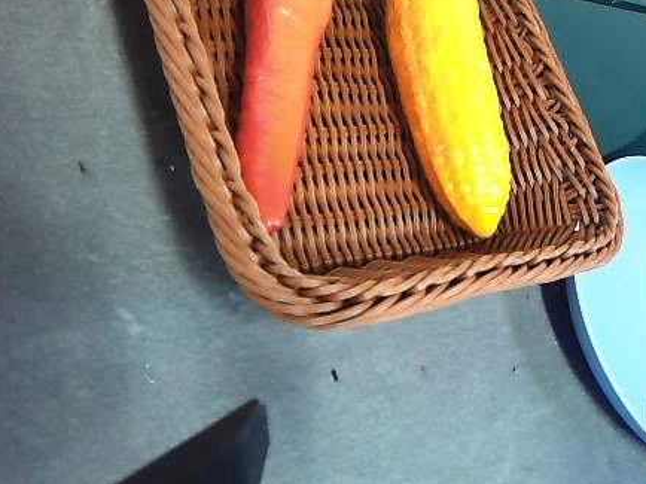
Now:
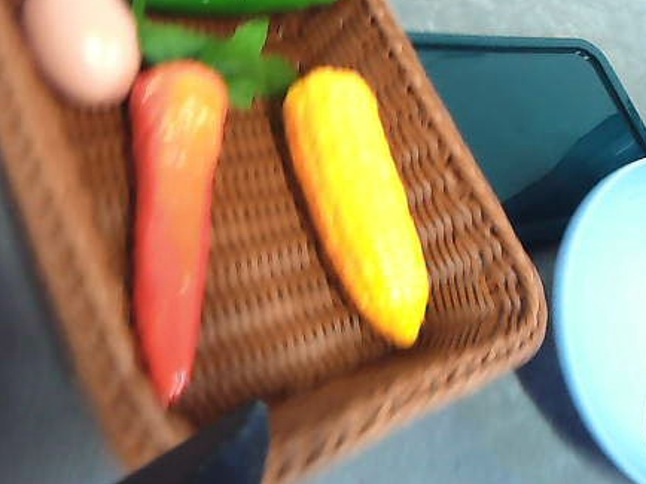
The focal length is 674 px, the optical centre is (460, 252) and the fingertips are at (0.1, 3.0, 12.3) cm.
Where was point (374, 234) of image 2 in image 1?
[466, 125]
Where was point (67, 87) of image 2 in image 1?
out of view
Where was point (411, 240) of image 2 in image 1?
[500, 138]
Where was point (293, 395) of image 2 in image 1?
[371, 267]
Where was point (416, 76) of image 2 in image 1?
out of view
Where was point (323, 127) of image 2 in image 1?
[427, 16]
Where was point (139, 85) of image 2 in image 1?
out of view
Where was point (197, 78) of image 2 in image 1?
out of view
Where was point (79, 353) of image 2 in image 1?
[195, 155]
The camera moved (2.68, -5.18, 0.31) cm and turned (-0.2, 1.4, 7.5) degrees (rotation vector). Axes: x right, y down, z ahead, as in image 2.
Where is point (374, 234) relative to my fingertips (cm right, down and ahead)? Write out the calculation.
Same point in image 1: (466, 125)
Lens distortion: small
Corrected for the turn = (466, 125) rotated by (0.2, -1.4, -7.5) degrees = (433, 124)
Shift in y = 124 - 234 = -110 px
Pixels from centre = 124 - 252 = -128 px
Depth = (focal length × move down - pixels from centre × move ahead) / shift = (674 × (-5.18) - (-128) × 0.31) / (-110) = (-3491.32 - (-39.68)) / (-110) = -3451.64 / (-110) = 31.4 cm
Right of the camera = (x - centre x) × depth / focal length = (374 - 460) × 31.4 / 674 = -4.0 cm
Down from the camera = (y - centre y) × depth / focal length = (234 - 252) × 31.4 / 674 = -0.8 cm
Offset = (right, down, depth) - fingertips = (-4.0, -0.8, 31.4) - (0.1, 3.0, 12.3) = (-4.1, -3.8, 19.1) cm
Between the fingers? no
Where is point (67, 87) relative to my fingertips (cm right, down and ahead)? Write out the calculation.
Same point in image 1: out of view, so can't triangulate
Estimated depth ≈ 28.6 cm
Right of the camera ≈ -16.5 cm
Down from the camera ≈ -7.0 cm
Offset = (right, down, depth) - fingertips = (-16.5, -7.0, 28.6) - (0.1, 3.0, 12.3) = (-16.6, -10.0, 16.3) cm
Between the fingers? no
